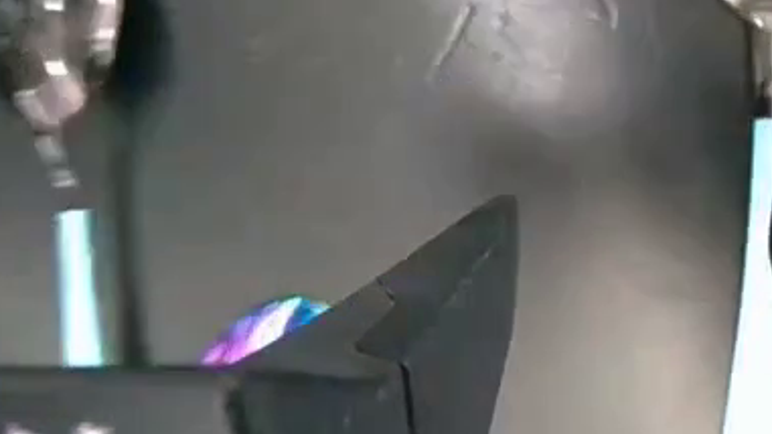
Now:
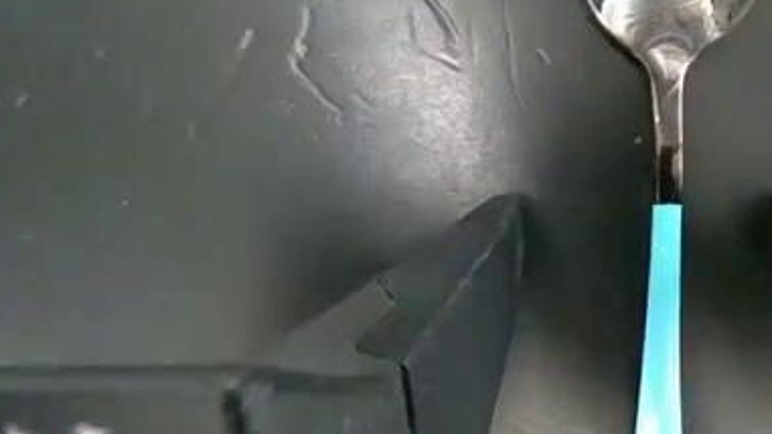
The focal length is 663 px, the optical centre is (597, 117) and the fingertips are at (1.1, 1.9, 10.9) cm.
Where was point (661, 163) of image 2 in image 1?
[759, 93]
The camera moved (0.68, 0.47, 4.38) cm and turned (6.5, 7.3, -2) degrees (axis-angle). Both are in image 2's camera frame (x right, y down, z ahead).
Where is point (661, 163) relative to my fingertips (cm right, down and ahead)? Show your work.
Same point in image 1: (759, 93)
Lens distortion: small, but the shift is too small to rely on once the turn is undone
Estimated depth ≈ 10.8 cm
Right of the camera = (x - centre x) × depth / focal length = (661 - 597) × 10.8 / 663 = 1.0 cm
Down from the camera = (y - centre y) × depth / focal length = (163 - 117) × 10.8 / 663 = 0.7 cm
From the fingertips = (right, down, depth) - fingertips = (1.0, 0.7, 10.8) - (1.1, 1.9, 10.9) = (-0.1, -1.2, -0.1) cm
Between the fingers? maybe
